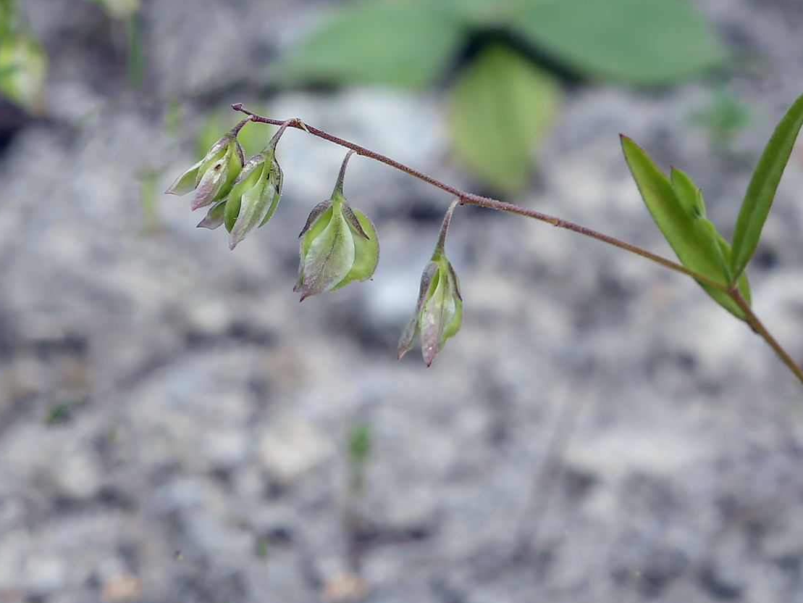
Measured end to end, the slender branch at pixel column 486, row 201 is approximately 3.5 centimetres.
The seed capsule at pixel column 435, row 302 lies at roughly 7.6 centimetres from the camera.
In real life, the seed capsule at pixel column 435, row 302 is about 1.1 centimetres long.
